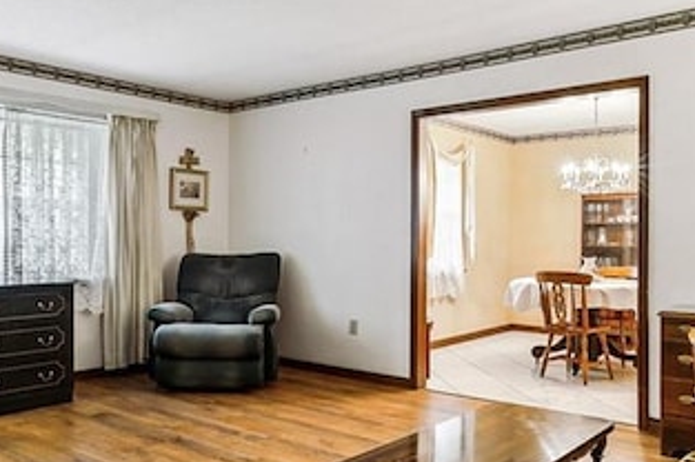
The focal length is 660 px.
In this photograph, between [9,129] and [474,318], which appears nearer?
[9,129]

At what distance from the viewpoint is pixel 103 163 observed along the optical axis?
517 centimetres

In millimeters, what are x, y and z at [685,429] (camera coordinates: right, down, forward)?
(1727, 1025, 3452)

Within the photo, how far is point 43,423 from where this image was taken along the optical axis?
12.7 feet

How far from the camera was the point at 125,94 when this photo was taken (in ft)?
17.6

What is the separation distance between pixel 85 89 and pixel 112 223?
1054mm

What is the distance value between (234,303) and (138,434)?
182 cm

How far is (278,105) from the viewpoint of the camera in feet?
19.3

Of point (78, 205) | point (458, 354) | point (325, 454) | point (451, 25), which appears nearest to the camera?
point (325, 454)

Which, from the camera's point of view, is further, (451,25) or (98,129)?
(98,129)

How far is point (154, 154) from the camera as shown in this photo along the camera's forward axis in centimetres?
551

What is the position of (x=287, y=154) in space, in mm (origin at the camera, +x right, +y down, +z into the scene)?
(-538, -667, 5801)

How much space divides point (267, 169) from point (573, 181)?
3.35 meters

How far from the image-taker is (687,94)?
12.7 ft

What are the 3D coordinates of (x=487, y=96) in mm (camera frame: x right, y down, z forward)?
(959, -927, 4664)

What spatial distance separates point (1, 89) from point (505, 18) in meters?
3.38

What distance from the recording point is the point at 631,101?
6112 mm

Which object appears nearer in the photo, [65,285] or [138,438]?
[138,438]

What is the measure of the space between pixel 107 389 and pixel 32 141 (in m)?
1.90

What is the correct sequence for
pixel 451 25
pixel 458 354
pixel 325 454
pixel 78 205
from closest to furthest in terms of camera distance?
pixel 325 454
pixel 451 25
pixel 78 205
pixel 458 354

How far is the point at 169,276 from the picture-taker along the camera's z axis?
575cm

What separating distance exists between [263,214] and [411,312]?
1789 mm

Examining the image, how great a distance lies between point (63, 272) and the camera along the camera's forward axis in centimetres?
492
